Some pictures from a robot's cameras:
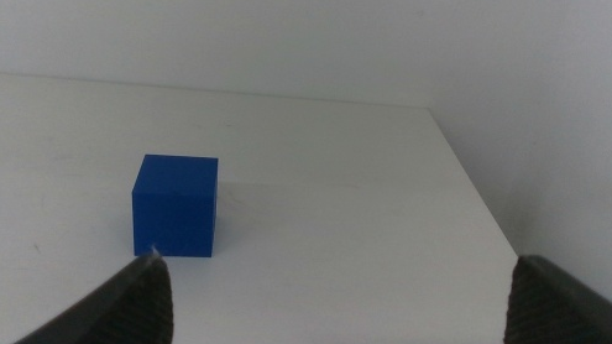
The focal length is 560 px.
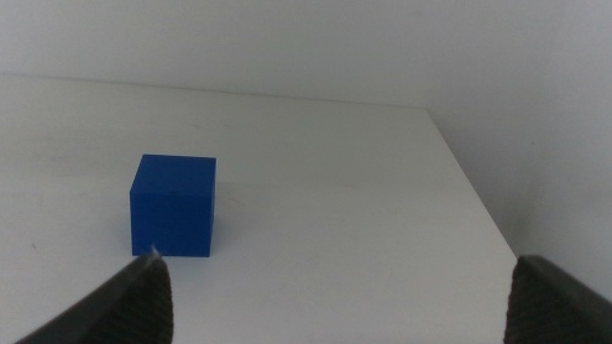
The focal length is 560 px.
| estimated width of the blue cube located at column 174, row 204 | 53 millimeters |
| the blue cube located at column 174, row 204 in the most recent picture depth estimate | 363 millimeters |
